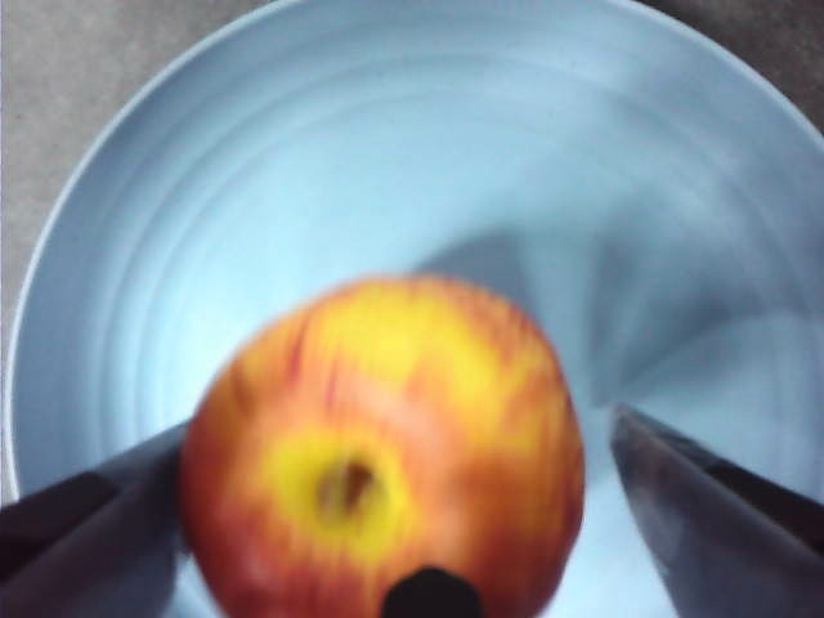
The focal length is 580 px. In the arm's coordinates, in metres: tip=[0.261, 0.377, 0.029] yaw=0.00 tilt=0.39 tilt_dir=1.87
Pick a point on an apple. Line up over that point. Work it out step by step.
Apple: at (385, 477)
Going straight down, the gripper lands at: (421, 419)
Error right in the image ~ 0.001 m
Error up in the image ~ 0.002 m
Image right, in the arm's axes = (cos(yaw), sin(yaw)) = (cos(0.00), sin(0.00)) = (1.000, 0.000)
Image up, in the arm's axes = (-sin(yaw), cos(yaw)) = (0.000, 1.000)
Move = error right * image right + error up * image up = 0.001 * (1.000, 0.000) + 0.002 * (0.000, 1.000) = (0.001, 0.002) m
Goal = tip + move = (0.261, 0.377) + (0.001, 0.002) = (0.262, 0.379) m
Distance to move = sqrt(0.001**2 + 0.002**2) = 0.002 m
Lined up already (within 0.02 m)? 0.002 < 0.02, so yes
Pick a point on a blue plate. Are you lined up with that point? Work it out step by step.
Blue plate: at (385, 140)
Going straight down, the gripper lands at: (421, 419)
Error right in the image ~ -0.011 m
Error up in the image ~ 0.067 m
Image right, in the arm's axes = (cos(yaw), sin(yaw)) = (cos(0.00), sin(0.00)) = (1.000, 0.000)
Image up, in the arm's axes = (-sin(yaw), cos(yaw)) = (0.000, 1.000)
Move = error right * image right + error up * image up = -0.011 * (1.000, 0.000) + 0.067 * (0.000, 1.000) = (-0.011, 0.067) m
Goal = tip + move = (0.261, 0.377) + (-0.011, 0.067) = (0.250, 0.444) m
Distance to move = sqrt((-0.011)**2 + 0.067**2) = 0.068 m
Lined up (within 0.02 m)? 0.068 >= 0.02, so no
